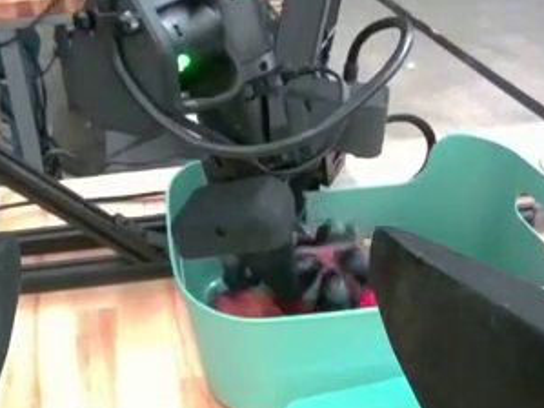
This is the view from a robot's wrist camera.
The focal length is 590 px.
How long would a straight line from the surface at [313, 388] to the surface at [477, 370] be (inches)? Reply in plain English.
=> I'd say 12.5 in.
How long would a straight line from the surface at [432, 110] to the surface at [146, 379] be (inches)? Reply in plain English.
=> I'd say 90.0 in.
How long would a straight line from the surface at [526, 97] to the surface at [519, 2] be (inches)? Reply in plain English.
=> I'd say 50.7 in.
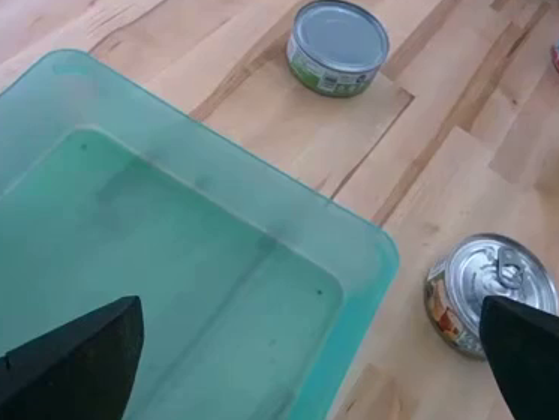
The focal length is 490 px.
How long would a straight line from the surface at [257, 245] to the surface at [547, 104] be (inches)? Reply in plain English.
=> I'd say 13.4 in.
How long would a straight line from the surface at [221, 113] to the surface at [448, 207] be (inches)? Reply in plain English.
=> I'd say 7.9 in.
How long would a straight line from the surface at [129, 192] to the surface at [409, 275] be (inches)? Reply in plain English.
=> I'd say 8.4 in.
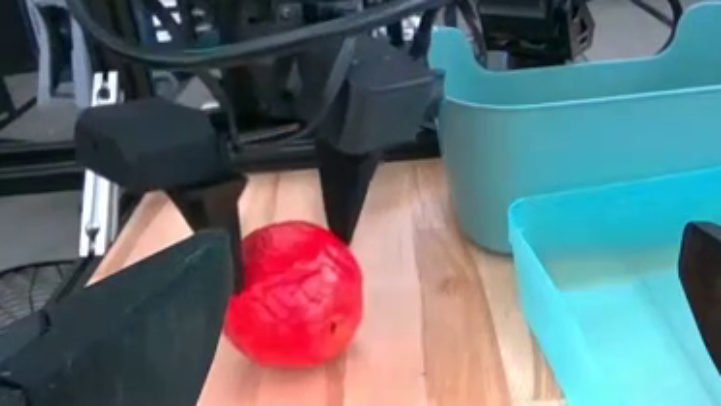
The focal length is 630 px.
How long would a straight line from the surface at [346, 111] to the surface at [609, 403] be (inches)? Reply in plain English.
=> I'd say 6.3 in.
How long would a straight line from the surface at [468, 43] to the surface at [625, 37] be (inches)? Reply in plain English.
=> I'd say 115.8 in.
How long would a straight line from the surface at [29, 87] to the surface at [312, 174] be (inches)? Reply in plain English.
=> I'd say 134.1 in.
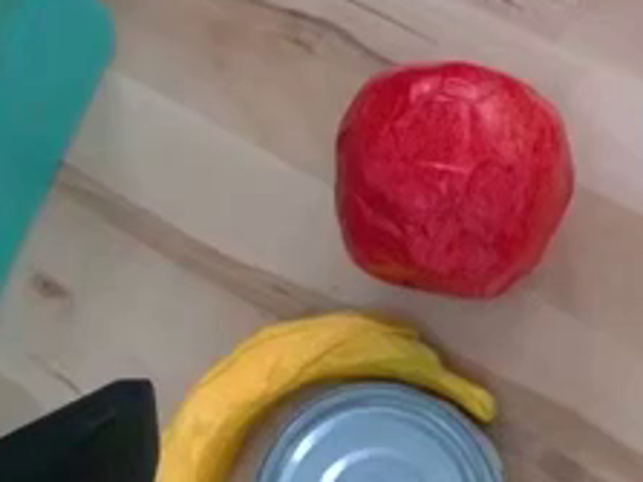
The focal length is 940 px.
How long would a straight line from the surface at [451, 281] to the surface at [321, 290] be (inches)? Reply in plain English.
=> I'd say 3.2 in.
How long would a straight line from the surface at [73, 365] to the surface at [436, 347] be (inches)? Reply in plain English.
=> I'd say 5.9 in.
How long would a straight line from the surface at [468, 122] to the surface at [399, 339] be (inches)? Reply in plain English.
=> I'd say 3.3 in.
